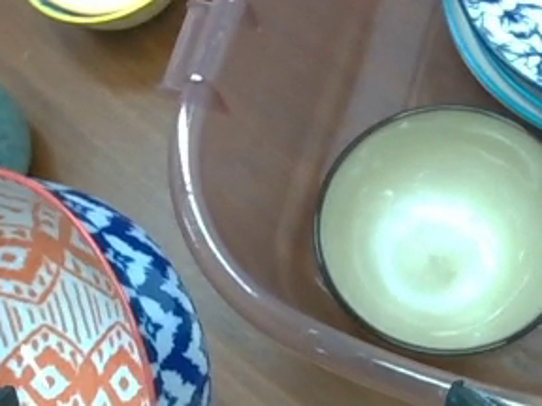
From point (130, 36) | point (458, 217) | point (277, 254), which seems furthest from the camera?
point (130, 36)

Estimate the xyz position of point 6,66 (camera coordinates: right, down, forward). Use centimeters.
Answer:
(-18.5, -9.4, 52.4)

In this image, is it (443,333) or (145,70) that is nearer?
(443,333)

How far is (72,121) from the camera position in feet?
1.64

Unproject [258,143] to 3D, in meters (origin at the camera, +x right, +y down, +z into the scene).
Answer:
(-0.008, -0.036, 0.476)

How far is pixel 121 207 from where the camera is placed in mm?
474

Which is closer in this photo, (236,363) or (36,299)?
(36,299)

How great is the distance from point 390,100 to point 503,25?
96 mm

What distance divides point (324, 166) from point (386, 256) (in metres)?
0.08

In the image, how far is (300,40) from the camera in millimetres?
497

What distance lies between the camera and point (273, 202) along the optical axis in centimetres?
46.1

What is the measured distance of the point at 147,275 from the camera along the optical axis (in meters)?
0.17

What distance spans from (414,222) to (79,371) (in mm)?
235

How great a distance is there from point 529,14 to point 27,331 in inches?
11.68

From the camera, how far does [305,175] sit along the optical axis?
464 millimetres

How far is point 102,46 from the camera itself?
20.39 inches

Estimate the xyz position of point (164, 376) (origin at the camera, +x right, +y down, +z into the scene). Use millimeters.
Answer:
(-24, 40, 165)

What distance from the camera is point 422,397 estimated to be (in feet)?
0.85

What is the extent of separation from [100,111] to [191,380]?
35.4 cm

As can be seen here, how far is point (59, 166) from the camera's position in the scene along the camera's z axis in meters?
0.49

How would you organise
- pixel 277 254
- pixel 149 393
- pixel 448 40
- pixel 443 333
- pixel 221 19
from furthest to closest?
pixel 448 40 > pixel 277 254 > pixel 443 333 > pixel 221 19 > pixel 149 393

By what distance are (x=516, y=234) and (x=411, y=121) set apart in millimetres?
81

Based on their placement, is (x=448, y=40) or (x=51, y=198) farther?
(x=448, y=40)
